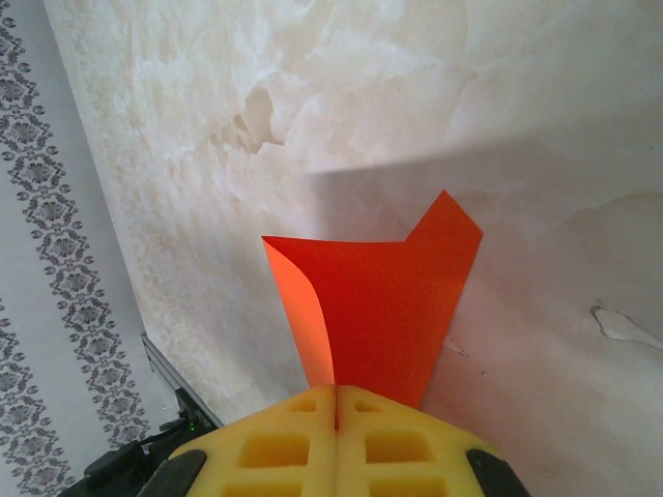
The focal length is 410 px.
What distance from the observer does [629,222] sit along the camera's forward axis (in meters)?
0.082

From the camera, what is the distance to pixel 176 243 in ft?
1.181

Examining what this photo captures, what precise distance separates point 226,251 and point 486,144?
7.91 inches

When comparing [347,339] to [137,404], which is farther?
[137,404]

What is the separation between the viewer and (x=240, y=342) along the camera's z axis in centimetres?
30.1

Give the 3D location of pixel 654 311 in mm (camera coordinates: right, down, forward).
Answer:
(67, 12, 83)

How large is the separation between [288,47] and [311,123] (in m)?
0.030

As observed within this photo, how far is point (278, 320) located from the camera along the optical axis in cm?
23.5

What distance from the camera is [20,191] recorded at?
1.970 feet

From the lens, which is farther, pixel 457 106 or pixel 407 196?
pixel 407 196

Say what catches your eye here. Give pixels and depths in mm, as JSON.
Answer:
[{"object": "paper", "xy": [388, 295], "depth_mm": 114}]

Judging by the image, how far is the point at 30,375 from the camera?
25.00 inches

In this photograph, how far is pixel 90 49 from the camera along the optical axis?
0.403 meters

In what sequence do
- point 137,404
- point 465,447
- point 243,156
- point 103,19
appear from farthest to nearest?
point 137,404 > point 103,19 > point 243,156 > point 465,447

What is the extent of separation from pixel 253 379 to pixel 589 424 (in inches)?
9.46

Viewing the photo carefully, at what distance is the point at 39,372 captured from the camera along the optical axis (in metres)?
0.642

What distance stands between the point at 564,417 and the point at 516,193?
0.201 feet

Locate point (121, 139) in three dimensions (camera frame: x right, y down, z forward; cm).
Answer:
(-21.3, -11.5, 41.0)
